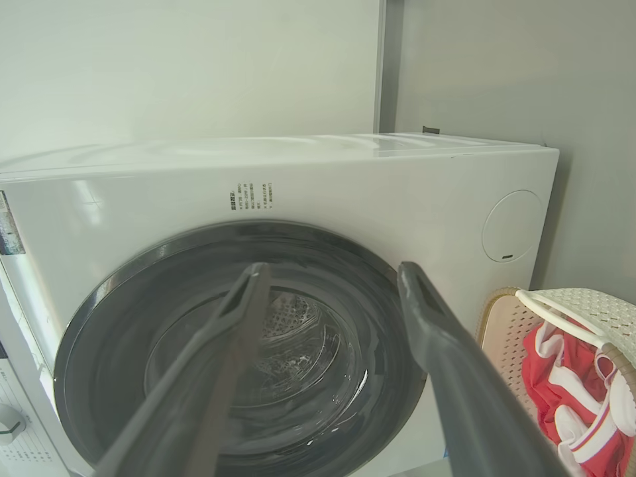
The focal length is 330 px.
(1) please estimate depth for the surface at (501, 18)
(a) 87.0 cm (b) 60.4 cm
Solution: (b) 60.4 cm
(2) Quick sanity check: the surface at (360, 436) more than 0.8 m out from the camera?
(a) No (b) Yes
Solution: (a) No
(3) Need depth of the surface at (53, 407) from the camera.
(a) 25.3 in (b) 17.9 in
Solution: (b) 17.9 in
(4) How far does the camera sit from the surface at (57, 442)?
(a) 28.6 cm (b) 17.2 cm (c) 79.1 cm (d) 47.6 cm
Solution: (d) 47.6 cm
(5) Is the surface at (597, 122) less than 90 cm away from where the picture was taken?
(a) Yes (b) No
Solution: (a) Yes
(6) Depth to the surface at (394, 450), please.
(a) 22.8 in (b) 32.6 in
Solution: (a) 22.8 in
